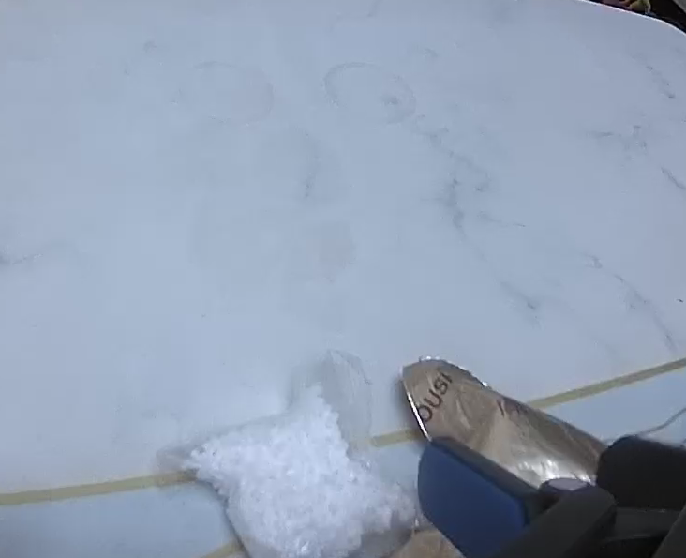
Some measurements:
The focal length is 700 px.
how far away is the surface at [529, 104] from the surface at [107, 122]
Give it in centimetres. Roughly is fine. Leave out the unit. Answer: 22
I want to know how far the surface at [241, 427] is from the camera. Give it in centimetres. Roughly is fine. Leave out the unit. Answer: 20
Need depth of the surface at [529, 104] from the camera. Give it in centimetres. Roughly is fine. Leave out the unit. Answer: 37
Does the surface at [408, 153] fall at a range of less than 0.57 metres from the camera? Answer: Yes.
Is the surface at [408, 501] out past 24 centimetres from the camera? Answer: No.
